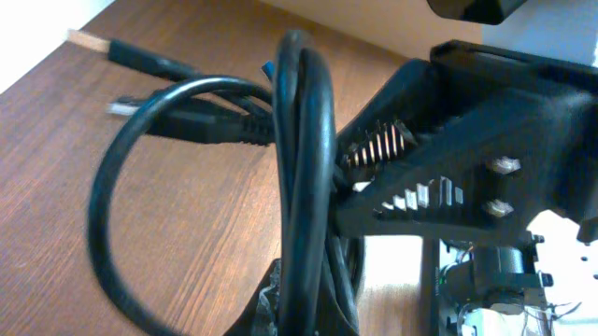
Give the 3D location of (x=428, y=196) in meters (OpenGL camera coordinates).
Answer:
(0.051, -0.011, -0.121)

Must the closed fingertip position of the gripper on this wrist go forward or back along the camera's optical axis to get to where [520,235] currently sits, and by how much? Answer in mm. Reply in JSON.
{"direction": "forward", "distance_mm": 26}

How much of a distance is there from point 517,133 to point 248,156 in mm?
450

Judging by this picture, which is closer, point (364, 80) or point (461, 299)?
point (461, 299)

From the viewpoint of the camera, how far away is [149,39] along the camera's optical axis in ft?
1.988

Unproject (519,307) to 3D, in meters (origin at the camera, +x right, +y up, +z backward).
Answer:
(0.249, -0.158, -0.341)

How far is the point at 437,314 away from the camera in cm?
42.9

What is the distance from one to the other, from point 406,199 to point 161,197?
1.356ft

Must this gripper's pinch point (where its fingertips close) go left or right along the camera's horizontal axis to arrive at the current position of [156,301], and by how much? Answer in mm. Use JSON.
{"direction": "left", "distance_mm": 180}

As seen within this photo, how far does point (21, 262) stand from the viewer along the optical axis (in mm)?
369

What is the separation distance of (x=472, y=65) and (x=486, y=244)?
0.251 ft

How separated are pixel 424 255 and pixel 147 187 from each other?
45.3cm

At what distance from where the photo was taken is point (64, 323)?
13.72 inches

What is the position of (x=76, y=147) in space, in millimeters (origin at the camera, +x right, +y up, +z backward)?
(-341, 33, -459)

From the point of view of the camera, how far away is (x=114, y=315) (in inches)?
14.28

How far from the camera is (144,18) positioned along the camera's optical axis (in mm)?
634

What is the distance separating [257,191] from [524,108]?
1.379 feet

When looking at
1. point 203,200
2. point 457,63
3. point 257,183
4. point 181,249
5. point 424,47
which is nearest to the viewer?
point 457,63

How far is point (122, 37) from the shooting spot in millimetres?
592

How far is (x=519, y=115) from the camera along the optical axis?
0.097 metres

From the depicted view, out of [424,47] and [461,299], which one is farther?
[424,47]

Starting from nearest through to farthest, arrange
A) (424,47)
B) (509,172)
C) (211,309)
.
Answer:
(509,172) < (211,309) < (424,47)

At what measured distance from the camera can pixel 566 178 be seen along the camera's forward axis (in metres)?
0.116

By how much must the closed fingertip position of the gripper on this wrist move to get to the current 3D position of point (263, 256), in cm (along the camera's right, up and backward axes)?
(-5.1, -9.3, -34.5)

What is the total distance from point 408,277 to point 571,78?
0.428 metres

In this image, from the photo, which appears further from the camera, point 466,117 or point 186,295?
point 186,295

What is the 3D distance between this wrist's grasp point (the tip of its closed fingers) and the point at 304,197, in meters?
0.038
